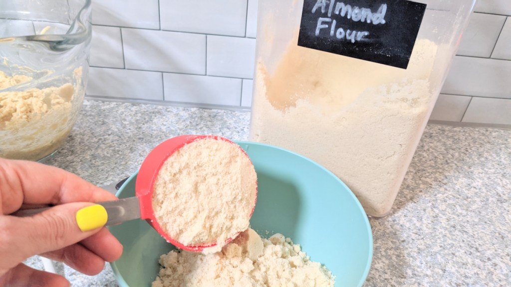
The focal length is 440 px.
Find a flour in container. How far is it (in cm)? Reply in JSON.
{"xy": [347, 115], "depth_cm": 38.3}
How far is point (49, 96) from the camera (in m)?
0.397
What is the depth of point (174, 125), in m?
0.530
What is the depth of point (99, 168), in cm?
45.2
